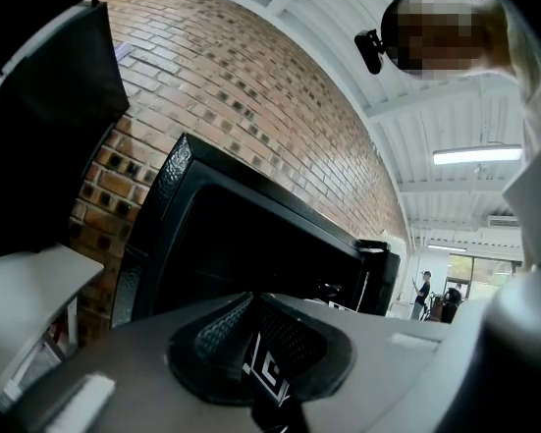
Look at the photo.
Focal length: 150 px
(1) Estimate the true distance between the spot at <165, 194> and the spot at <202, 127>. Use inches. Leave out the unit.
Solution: 19.1
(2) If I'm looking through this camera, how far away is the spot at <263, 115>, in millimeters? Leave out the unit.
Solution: 591
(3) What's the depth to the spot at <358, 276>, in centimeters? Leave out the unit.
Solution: 25.9
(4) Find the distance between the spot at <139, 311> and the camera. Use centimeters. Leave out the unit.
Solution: 8.1
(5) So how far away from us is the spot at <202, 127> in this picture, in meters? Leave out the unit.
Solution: 0.446
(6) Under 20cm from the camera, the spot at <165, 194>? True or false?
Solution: True.
